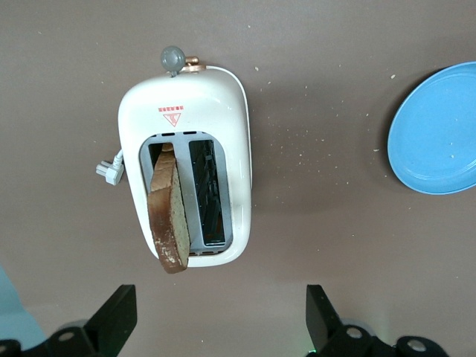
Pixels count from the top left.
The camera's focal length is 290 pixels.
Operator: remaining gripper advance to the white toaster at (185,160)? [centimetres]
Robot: 14.3
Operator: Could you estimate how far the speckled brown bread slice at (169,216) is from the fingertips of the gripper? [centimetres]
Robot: 10.5
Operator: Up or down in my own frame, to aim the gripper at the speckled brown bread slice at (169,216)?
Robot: up
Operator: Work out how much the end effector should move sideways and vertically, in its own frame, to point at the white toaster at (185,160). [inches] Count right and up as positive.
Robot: [-1.9, 2.9]
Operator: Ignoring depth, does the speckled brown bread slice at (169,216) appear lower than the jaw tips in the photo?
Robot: no
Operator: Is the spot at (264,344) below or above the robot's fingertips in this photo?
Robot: below
